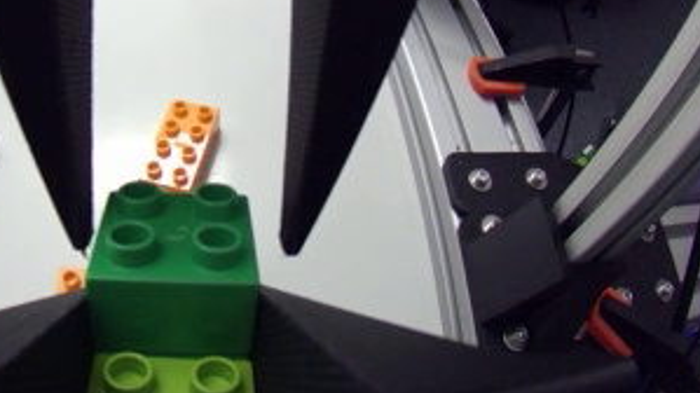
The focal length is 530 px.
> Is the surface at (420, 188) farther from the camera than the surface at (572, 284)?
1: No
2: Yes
2: Yes
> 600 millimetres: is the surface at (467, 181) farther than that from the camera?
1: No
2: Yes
1: No
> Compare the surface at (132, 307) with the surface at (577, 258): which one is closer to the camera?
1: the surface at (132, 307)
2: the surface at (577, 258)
1: the surface at (132, 307)
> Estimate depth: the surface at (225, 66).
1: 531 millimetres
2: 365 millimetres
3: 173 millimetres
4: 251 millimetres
2: 365 millimetres
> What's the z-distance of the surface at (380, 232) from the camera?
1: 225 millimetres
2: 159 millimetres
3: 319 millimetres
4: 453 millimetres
3: 319 millimetres
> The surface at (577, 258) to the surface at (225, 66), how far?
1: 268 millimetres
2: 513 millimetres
1: 268 millimetres
